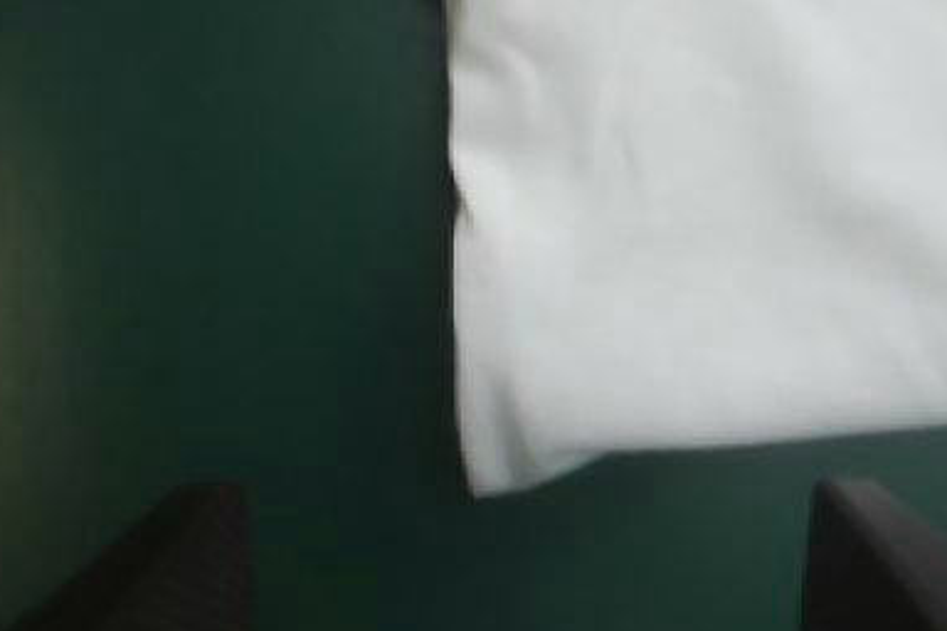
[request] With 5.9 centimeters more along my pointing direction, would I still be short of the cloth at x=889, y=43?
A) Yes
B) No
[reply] A)
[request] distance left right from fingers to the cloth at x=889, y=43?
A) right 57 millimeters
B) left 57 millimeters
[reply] A)
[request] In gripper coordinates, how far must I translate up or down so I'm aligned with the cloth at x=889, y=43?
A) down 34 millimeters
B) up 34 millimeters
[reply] B)
